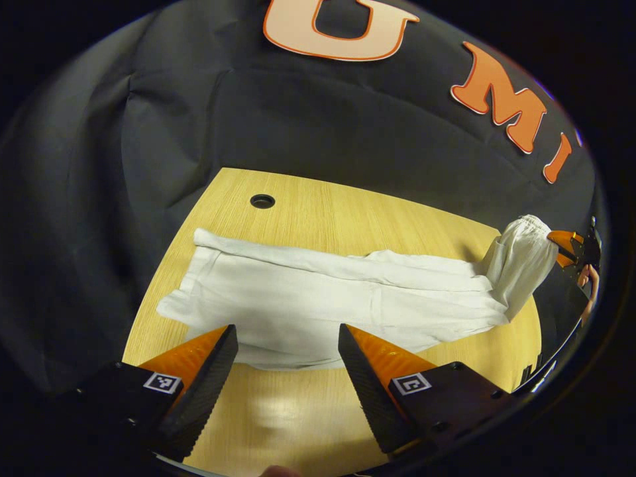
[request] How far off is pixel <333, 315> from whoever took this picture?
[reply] 0.298 m.
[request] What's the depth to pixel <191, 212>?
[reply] 0.392 m.
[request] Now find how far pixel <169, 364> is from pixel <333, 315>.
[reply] 0.257 m.
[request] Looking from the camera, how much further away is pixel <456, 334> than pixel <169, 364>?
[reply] 0.241 m.
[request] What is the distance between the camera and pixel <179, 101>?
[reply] 0.291 m.
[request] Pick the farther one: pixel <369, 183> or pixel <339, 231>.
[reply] Pixel <369, 183>.
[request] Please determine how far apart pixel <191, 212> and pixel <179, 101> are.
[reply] 0.301 m.
